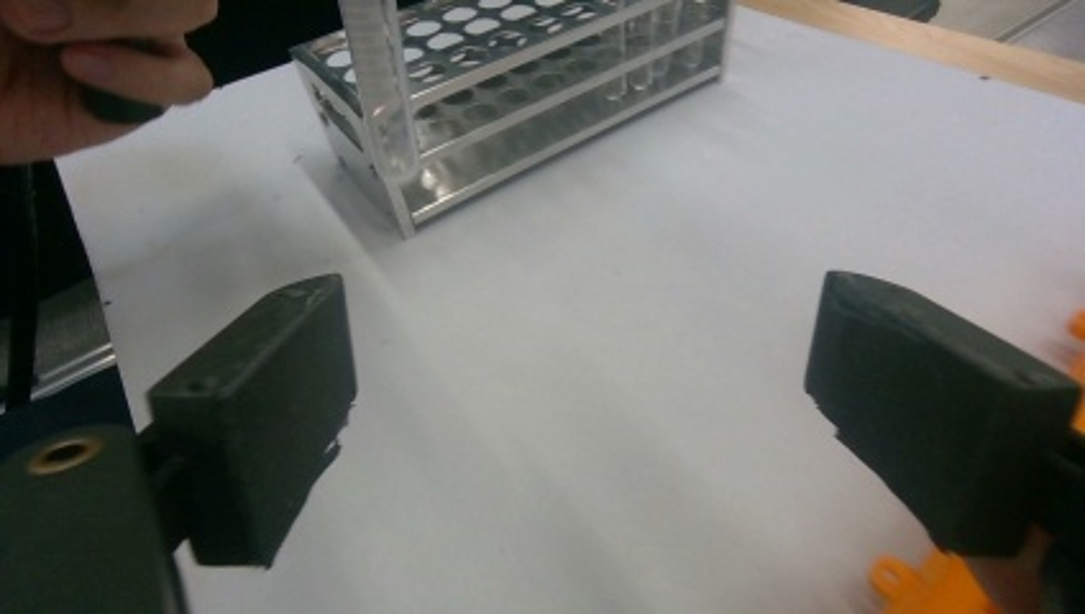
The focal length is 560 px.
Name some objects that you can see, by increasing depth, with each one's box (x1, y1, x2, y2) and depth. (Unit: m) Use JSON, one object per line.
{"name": "metal test tube rack", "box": [292, 0, 732, 235], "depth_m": 0.280}
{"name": "glass test tube", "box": [601, 0, 627, 102], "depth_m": 0.315}
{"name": "glass test tube", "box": [624, 10, 658, 90], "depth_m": 0.325}

